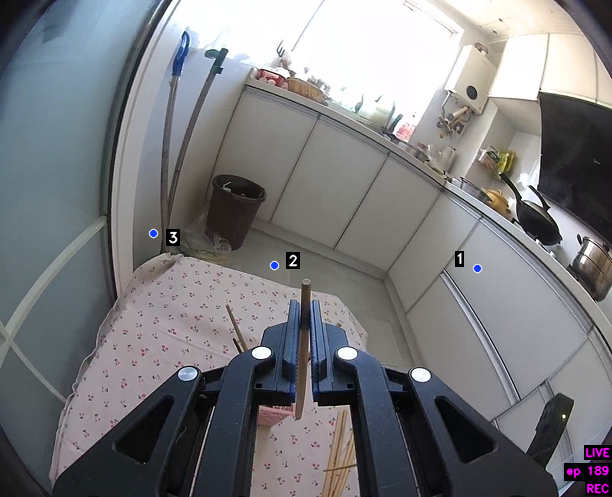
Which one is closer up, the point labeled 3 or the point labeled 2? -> point labeled 3
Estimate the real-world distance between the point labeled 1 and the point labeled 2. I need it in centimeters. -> 94.7
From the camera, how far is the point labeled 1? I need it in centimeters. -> 79.7
